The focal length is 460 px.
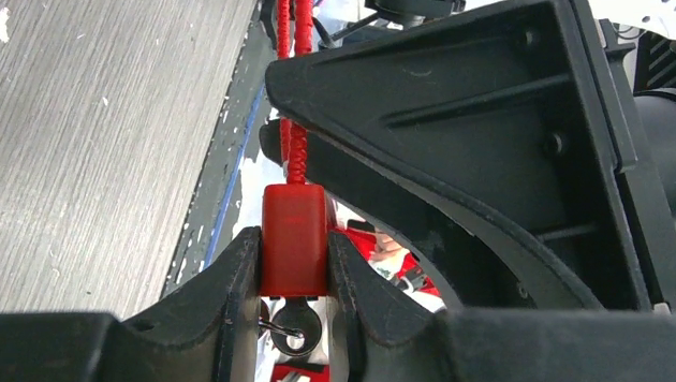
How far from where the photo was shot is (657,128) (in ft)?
0.496

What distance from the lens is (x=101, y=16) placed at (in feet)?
0.603

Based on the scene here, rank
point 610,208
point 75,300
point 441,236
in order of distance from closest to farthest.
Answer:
point 610,208, point 441,236, point 75,300

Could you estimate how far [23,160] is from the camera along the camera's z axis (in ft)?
0.524

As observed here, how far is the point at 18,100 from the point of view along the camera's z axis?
0.497ft

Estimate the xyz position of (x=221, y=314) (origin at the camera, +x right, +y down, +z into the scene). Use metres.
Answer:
(-0.020, 0.021, 0.079)

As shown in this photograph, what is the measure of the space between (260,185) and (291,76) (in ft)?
1.146

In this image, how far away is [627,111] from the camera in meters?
0.127

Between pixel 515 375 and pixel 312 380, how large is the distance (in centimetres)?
110.0

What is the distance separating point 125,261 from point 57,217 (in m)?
0.070

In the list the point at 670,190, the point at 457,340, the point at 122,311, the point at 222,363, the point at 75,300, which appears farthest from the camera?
the point at 122,311

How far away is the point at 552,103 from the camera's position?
12.7 centimetres

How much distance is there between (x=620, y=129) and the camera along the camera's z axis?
12.2cm

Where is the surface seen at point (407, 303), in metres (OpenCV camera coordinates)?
(0.012, 0.020, 0.087)

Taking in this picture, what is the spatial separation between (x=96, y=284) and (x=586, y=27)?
0.230 meters

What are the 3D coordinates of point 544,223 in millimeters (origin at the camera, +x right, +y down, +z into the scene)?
(54, 9, 127)

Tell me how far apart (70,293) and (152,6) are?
144 mm

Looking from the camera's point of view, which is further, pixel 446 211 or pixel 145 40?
pixel 145 40

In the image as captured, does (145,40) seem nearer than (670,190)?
No

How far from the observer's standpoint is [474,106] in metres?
0.128

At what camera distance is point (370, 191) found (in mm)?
182

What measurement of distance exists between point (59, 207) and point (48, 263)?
0.080 ft

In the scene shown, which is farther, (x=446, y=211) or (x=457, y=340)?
(x=446, y=211)
